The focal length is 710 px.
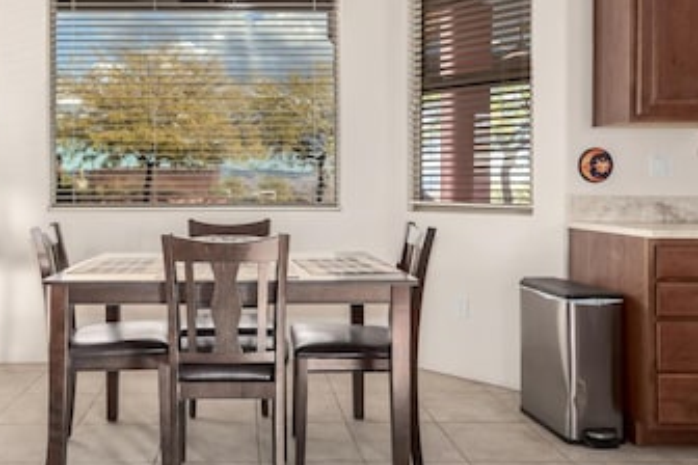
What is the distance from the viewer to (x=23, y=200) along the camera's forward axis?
4.03 meters

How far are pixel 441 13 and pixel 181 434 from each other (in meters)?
2.85

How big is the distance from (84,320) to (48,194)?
0.79 metres

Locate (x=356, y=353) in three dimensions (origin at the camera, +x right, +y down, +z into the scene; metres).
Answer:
(0.01, 0.43, 2.68)

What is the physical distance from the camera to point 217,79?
4.20 meters

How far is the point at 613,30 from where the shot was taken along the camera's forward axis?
11.5 feet

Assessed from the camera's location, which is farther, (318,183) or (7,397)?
(318,183)

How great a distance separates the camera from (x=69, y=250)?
410cm

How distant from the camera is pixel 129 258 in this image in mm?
3050

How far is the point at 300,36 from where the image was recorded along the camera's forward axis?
4.27 metres

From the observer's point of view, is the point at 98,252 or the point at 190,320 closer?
the point at 190,320

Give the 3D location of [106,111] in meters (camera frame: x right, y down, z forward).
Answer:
(-1.48, -0.74, 4.13)

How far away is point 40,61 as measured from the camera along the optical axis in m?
3.99

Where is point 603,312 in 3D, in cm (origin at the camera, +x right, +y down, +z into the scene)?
(104, 32, 321)

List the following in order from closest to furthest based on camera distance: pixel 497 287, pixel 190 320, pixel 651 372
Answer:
pixel 190 320 → pixel 651 372 → pixel 497 287

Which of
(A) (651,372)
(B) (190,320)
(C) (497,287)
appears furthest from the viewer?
(C) (497,287)

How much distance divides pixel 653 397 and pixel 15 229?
338cm

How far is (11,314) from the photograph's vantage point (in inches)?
160

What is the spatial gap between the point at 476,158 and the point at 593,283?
3.11ft

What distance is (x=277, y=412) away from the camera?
2345 millimetres

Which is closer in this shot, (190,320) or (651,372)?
(190,320)

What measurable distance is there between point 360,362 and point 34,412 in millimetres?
1686

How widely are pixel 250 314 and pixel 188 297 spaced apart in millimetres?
1052
